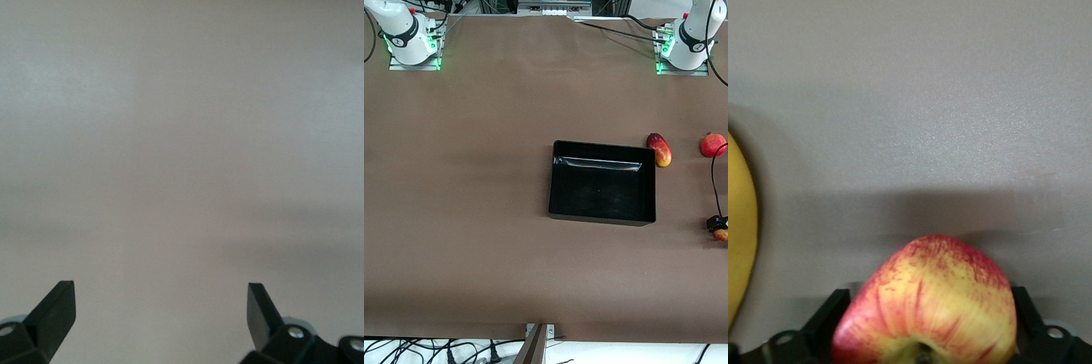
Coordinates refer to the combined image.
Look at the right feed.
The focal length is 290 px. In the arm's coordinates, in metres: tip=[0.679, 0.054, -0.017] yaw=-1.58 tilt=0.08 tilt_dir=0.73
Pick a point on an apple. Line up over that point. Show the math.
Apple: pixel (934, 304)
Where the gripper would land: (931, 296)
Gap right in the picture ≈ 0.010 m
Gap up in the picture ≈ 0.025 m, after correcting for the viewing angle (in raw pixels, the point is below the landing spot)
Picture right, in the arm's axes = (cos(yaw), sin(yaw)) = (cos(-1.58), sin(-1.58)) = (-0.009, -1.000)
Picture up, in the arm's axes = (-sin(yaw), cos(yaw)) = (1.000, -0.009)
Move = gap right * picture right + gap up * picture up = 0.010 * (-0.009, -1.000) + 0.025 * (1.000, -0.009) = (0.025, -0.010) m
New position = tip + move = (0.679, 0.054) + (0.025, -0.010) = (0.704, 0.044) m
Length of the move = sqrt(0.025^2 + (-0.010)^2) = 0.027 m
Lined up already (within 0.02 m)? 0.027 >= 0.02, so no
